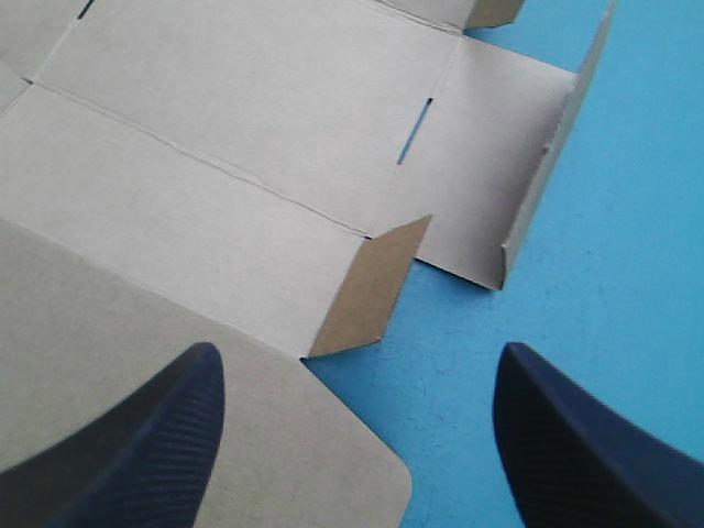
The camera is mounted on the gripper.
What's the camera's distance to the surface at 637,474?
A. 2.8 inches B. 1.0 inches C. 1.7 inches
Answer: A
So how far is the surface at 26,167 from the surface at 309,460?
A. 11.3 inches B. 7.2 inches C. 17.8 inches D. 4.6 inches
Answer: A
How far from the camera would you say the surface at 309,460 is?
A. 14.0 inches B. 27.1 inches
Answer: A
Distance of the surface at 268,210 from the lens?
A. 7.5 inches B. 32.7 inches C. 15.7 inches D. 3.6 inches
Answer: C
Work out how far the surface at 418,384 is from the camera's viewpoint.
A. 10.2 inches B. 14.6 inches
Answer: B
